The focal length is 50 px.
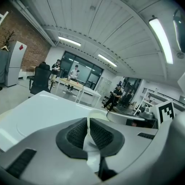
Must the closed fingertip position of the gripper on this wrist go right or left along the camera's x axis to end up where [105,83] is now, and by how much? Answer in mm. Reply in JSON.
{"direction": "right", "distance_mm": 1080}

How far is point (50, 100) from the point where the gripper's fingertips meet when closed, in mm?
197

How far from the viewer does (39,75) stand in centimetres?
110.0

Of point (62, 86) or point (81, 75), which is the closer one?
point (62, 86)

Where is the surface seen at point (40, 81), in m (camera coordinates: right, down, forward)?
(-1.494, -0.330, 1.171)

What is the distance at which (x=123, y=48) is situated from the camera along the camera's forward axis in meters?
1.713

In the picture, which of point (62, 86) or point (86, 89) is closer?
point (86, 89)

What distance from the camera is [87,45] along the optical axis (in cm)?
240.9

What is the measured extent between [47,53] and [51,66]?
1.035 metres

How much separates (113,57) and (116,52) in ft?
0.995

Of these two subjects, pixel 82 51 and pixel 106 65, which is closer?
pixel 82 51

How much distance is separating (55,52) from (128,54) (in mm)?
4619

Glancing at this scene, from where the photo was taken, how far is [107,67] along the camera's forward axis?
4.279 metres

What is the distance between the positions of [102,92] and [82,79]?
200.0 cm

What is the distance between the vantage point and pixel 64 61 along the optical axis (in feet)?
11.807

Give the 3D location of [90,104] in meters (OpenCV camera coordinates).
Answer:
(-0.129, 0.665, 3.043)

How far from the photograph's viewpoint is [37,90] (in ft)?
3.346

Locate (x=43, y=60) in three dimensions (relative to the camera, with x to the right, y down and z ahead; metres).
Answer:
(-3.463, -2.270, 2.653)

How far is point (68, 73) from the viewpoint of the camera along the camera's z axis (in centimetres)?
402.5

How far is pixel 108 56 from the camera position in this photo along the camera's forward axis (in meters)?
2.795

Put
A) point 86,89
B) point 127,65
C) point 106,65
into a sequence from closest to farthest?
1. point 86,89
2. point 127,65
3. point 106,65

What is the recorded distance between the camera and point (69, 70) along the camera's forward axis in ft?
12.966

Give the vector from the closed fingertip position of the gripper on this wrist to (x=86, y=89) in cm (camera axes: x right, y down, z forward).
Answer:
(-22.4, -16.2, 207.8)

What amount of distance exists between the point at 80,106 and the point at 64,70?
456.0 cm

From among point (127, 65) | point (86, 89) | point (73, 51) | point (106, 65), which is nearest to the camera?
point (86, 89)

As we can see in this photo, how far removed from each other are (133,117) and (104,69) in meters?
4.748
